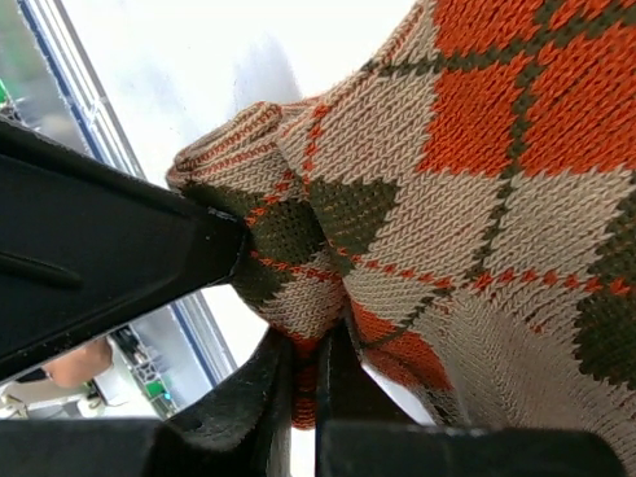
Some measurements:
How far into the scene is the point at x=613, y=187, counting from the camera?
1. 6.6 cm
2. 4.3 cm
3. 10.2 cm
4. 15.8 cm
1. 6.6 cm
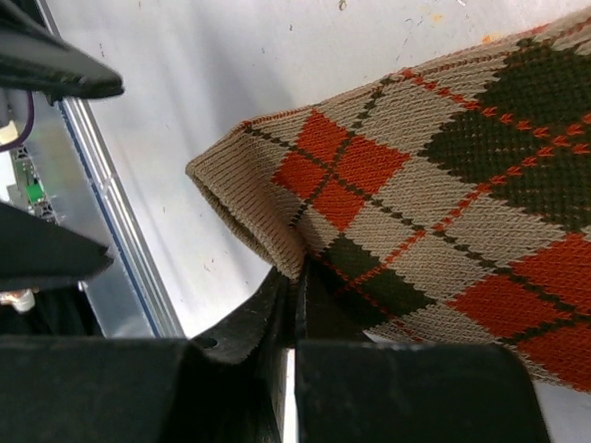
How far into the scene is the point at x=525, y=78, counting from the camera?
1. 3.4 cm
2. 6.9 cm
2. 6.9 cm
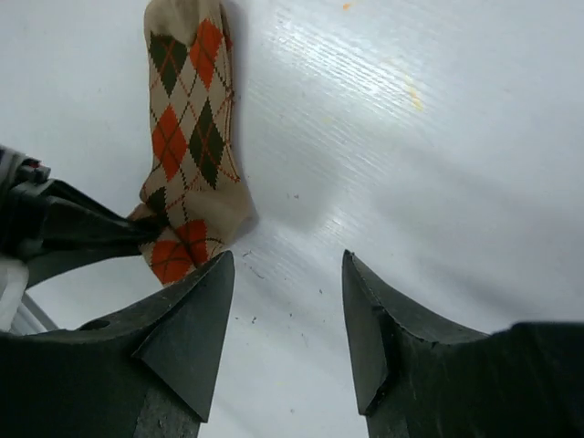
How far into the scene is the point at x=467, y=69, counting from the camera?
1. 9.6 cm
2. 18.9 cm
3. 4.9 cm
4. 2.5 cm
2. 18.9 cm
